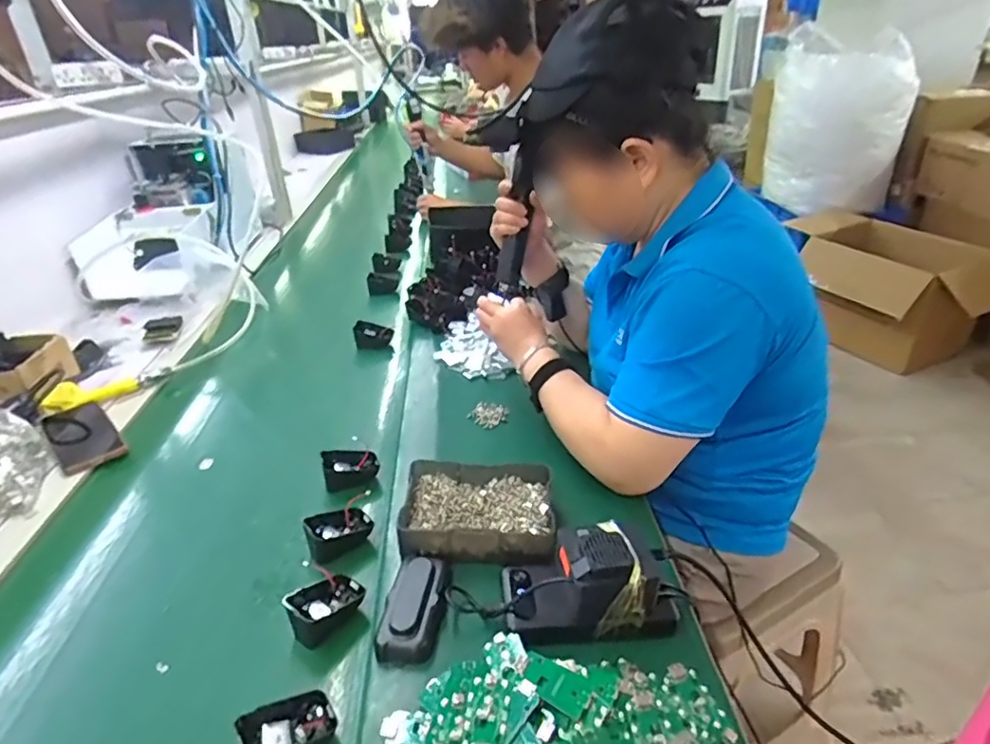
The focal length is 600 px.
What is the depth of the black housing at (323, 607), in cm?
56.0
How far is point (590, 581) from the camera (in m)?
0.506
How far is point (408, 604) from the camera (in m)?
0.539
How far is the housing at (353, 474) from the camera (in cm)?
73.9
